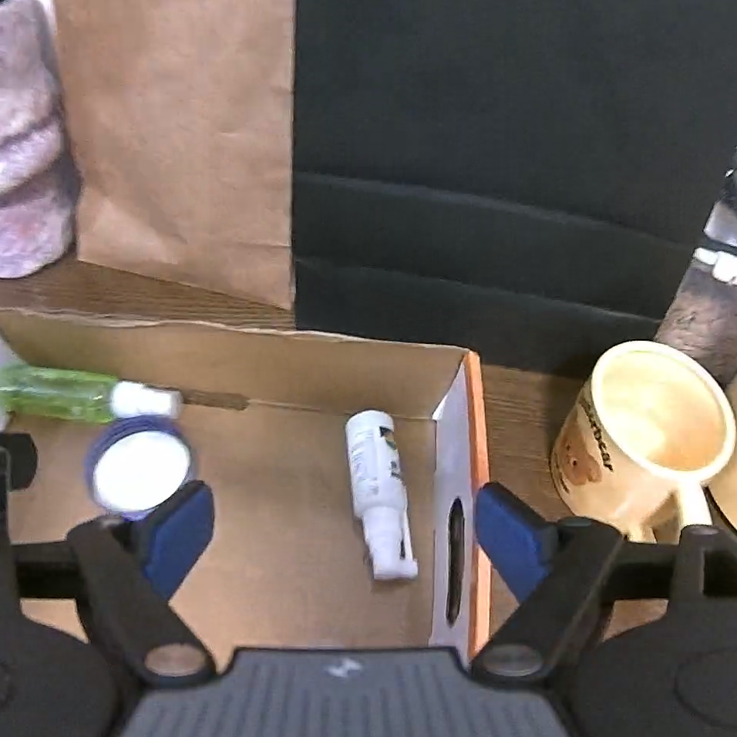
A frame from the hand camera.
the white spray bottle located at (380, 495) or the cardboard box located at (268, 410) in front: white spray bottle
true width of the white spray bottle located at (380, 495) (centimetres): 3.0
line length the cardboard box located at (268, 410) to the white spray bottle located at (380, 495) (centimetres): 10.3
